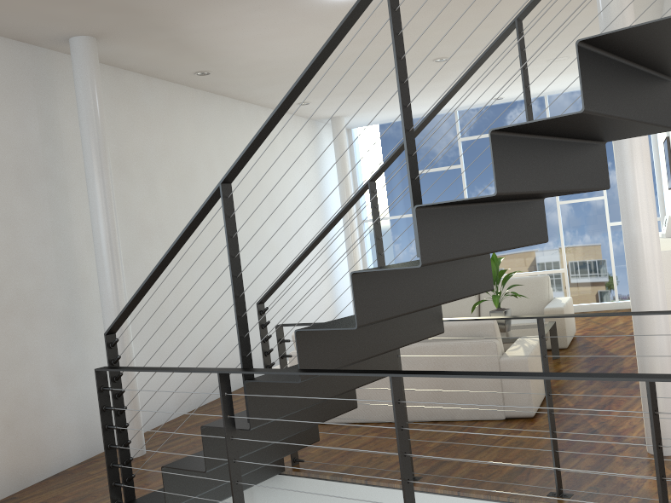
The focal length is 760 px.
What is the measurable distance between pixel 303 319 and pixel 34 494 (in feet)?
12.4

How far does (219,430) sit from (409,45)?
3478 mm

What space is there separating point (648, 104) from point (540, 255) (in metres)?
6.37

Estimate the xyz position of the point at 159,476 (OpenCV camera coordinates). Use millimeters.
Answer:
(-894, 1149, 3868)

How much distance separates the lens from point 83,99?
14.0ft

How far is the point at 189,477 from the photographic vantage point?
293 cm

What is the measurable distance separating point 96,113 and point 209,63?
45.7 inches

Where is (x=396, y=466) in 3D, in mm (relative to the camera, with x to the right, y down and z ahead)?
(286, 1015, 3566)

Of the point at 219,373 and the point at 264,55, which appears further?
the point at 264,55

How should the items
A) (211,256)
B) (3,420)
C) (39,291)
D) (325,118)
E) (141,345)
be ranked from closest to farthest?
(3,420) < (39,291) < (141,345) < (211,256) < (325,118)

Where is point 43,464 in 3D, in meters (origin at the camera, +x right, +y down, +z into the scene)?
(-1.57, 1.14, 4.09)

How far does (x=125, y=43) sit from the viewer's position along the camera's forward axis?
177 inches

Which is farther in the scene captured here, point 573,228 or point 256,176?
point 573,228

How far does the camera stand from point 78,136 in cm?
462

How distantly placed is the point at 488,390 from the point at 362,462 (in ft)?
2.94

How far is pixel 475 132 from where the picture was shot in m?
8.60

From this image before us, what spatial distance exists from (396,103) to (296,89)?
551cm

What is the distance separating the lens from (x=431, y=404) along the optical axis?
169 inches

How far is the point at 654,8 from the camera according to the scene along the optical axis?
5078mm

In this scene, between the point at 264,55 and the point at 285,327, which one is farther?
the point at 285,327

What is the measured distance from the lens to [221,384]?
8.27 ft

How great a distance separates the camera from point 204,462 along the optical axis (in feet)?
9.23

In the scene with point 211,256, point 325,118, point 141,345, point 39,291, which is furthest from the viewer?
point 325,118
